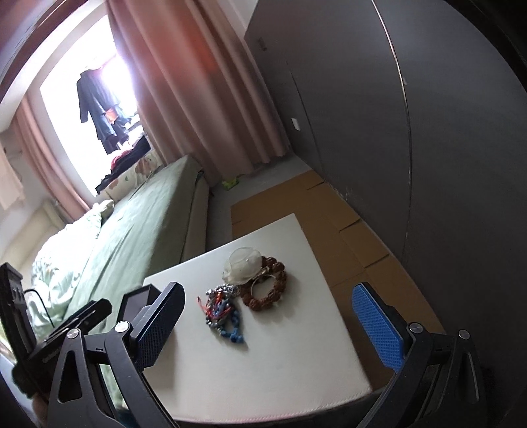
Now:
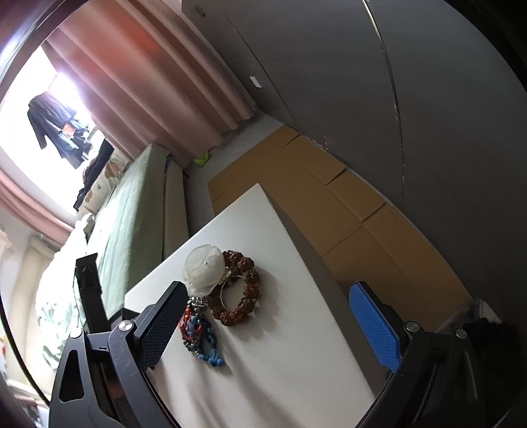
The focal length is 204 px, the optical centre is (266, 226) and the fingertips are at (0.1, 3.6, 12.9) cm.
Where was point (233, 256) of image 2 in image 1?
[270, 259]
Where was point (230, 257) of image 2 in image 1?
[267, 260]
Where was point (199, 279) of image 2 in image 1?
[238, 272]
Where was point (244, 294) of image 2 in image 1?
[274, 286]
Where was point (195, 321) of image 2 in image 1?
[224, 304]
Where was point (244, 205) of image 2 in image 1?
[281, 227]
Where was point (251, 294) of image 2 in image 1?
[279, 288]
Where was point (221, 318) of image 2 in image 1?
[250, 303]
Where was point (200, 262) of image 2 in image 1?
[242, 258]
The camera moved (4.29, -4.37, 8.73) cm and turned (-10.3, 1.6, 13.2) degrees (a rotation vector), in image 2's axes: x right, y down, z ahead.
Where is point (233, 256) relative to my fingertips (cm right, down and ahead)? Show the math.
Match in image 1: (270, 259)
Lens distortion: small
Without the rotation = (270, 259) rotated by (10.3, -1.6, -13.2) degrees = (267, 221)
Parallax in y = 221 - 256 = -35 px
Pixels from centre = 221 - 226 = -5 px
Depth = (focal length * move down - pixels from centre * move ahead) / parallax = (204 * (-4.37) - (-5) * 8.73) / (-35) = (-891.48 - (-43.65)) / (-35) = -847.83 / (-35) = 24.2 cm
Right of the camera = (x - centre x) * depth / focal length = (233 - 266) * 24.2 / 204 = -3.9 cm
Down from the camera = (y - centre y) * depth / focal length = (256 - 226) * 24.2 / 204 = 3.6 cm
From the fingertips = (right, down, depth) - fingertips = (-3.9, 3.6, 24.2) - (0.1, 3.6, 12.9) = (-4.0, 0.0, 11.3) cm
Is that point where the fingertips would close? no
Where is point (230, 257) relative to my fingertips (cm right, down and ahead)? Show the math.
Match in image 1: (267, 260)
Lens distortion: small
Without the rotation = (267, 260) rotated by (10.3, -1.6, -13.2) degrees = (265, 223)
Parallax in x = 265 - 230 = 35 px
Pixels from centre = 265 - 266 = -1 px
Depth = (focal length * move right - pixels from centre * move ahead) / parallax = (204 * 4.29 - (-1) * 8.73) / 35 = (875.16 - (-8.73)) / 35 = 883.89 / 35 = 25.3 cm
Right of the camera = (x - centre x) * depth / focal length = (230 - 266) * 25.3 / 204 = -4.5 cm
Down from the camera = (y - centre y) * depth / focal length = (257 - 226) * 25.3 / 204 = 3.8 cm
From the fingertips = (right, down, depth) - fingertips = (-4.5, 3.8, 25.3) - (0.1, 3.6, 12.9) = (-4.6, 0.2, 12.4) cm
Is that point where the fingertips would close? no
